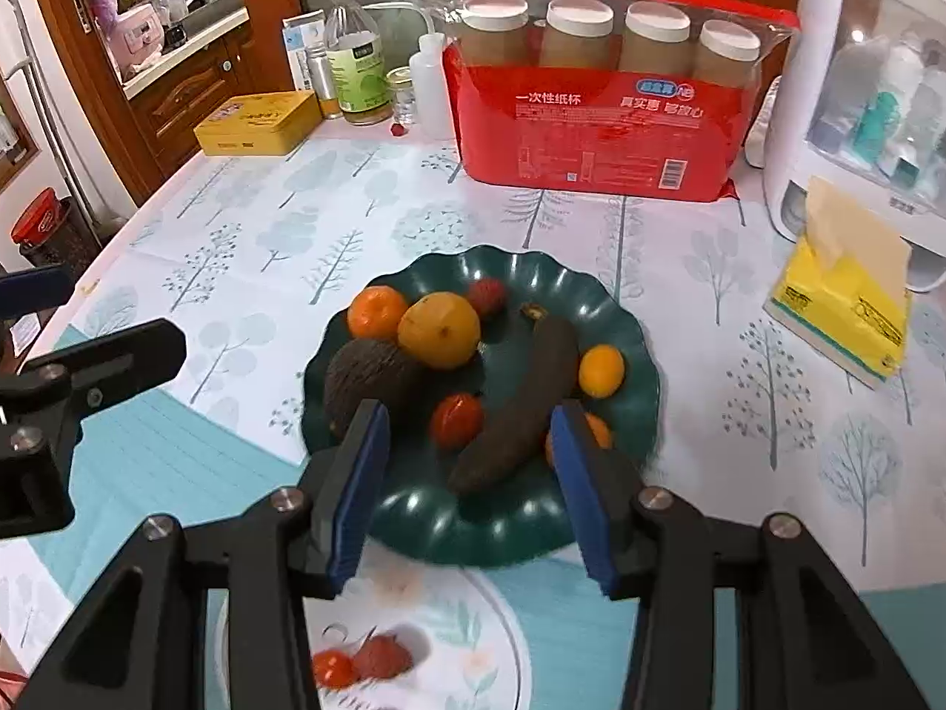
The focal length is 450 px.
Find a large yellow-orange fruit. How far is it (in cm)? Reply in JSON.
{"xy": [440, 327], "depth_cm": 29.1}
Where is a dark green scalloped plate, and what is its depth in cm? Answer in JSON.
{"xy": [518, 521], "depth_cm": 24.6}
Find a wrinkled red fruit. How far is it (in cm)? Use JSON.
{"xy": [383, 658], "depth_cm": 18.3}
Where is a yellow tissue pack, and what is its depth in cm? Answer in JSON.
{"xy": [839, 293], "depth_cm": 26.8}
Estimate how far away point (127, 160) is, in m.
1.000
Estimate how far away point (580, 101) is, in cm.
35.1
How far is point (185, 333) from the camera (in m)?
0.373
